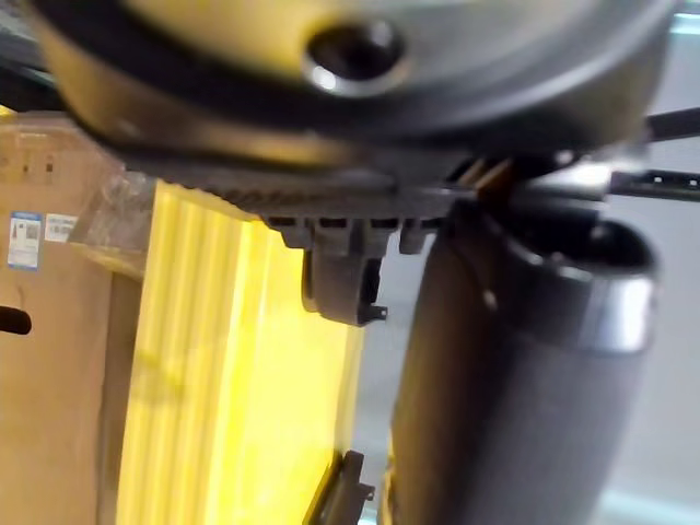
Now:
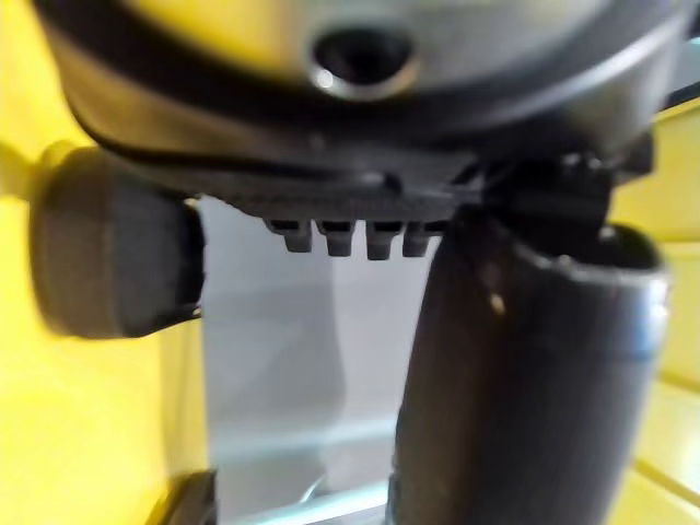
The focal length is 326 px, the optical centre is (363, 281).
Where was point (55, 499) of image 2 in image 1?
[285, 435]
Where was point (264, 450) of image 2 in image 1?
[375, 448]
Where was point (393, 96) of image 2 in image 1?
moved
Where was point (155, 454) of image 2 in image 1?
[325, 421]
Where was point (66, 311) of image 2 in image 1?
[327, 291]
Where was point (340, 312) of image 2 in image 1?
hidden
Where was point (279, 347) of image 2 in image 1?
hidden
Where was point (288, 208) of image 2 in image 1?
on the gripper
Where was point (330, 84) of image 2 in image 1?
moved
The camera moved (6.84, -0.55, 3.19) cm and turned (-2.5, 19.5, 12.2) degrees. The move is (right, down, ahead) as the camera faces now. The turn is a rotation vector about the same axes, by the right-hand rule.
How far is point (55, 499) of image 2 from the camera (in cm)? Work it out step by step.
Match in image 1: (285, 435)
Lens distortion: small
With the camera's turn undone = (285, 435) rotated by (2.5, -19.5, -12.2) degrees = (196, 464)
Shift in x = 196 - 55 = 141 px
Pixels from centre = 196 - 363 = -167 px
Depth = (focal length * move right - pixels from centre * move ahead) / shift = (326 * 6.84 - (-167) * 3.19) / 141 = (2229.84 - (-532.73)) / 141 = 2762.57 / 141 = 19.6 cm
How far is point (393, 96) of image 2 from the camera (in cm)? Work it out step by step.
Match in image 1: it moved, so can't triangulate
Depth: about 4.5 cm
